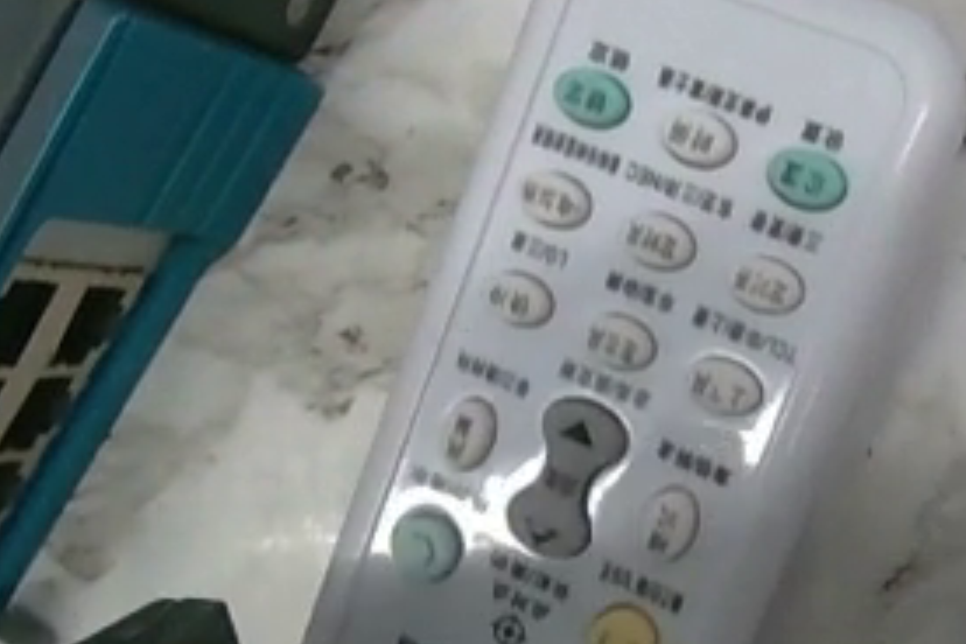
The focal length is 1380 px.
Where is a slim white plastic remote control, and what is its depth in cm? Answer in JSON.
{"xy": [687, 232], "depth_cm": 14.6}
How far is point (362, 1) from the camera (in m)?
0.178
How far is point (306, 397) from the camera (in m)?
0.184
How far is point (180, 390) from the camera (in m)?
0.189
